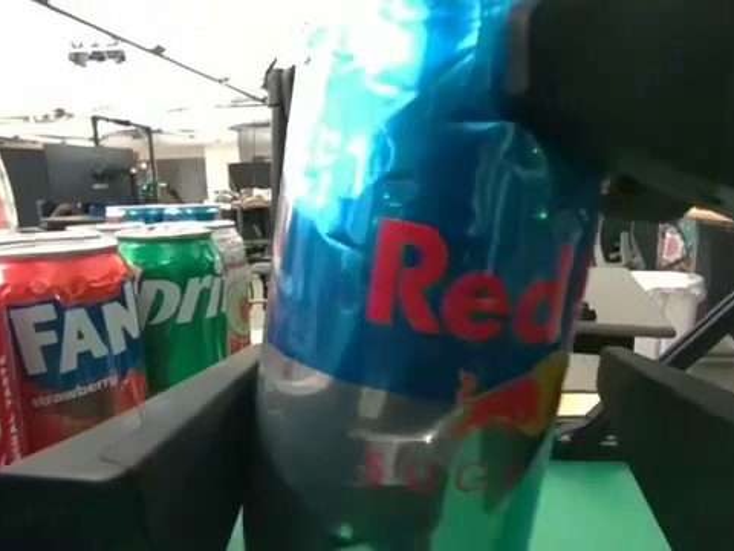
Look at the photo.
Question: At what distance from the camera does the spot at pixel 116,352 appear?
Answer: 23.0 cm.

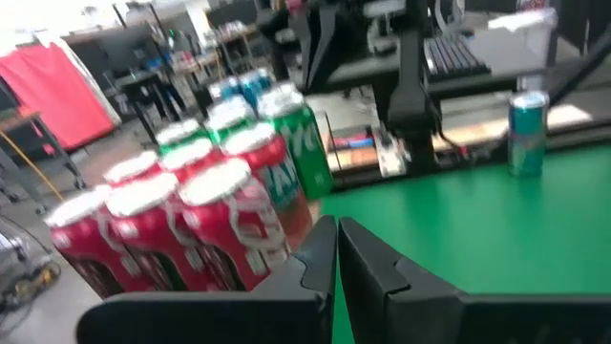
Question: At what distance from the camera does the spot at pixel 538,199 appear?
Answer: 48.1 cm.

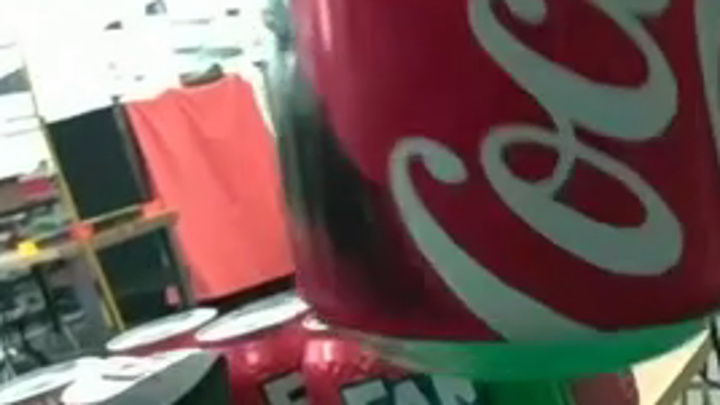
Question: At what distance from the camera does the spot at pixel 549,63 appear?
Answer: 9.1 cm.

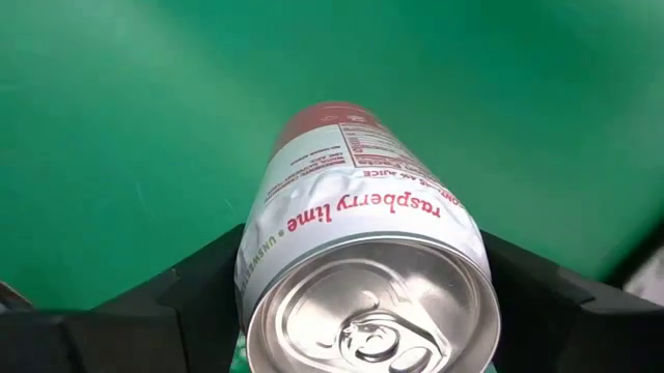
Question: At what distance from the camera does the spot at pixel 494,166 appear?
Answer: 31.7 cm.

